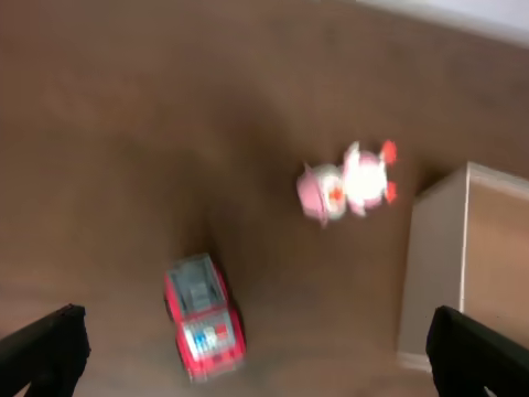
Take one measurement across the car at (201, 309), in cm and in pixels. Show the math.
Actual size ≈ 10.4 cm
Opposite edges: (188, 258), (219, 372)
Apparent size = sqrt((219 - 188)^2 + (372 - 258)^2) = 118 px
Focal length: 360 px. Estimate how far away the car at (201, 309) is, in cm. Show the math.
Distance = focal length * actual size / apparent size = 360 * 10.4 / 118 = 31.7 cm
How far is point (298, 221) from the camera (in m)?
0.416
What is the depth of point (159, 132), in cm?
43.4
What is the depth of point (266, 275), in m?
0.389
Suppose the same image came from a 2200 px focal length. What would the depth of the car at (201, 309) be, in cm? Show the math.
Distance = focal length * actual size / apparent size = 2200 * 10.4 / 118 = 193.9 cm
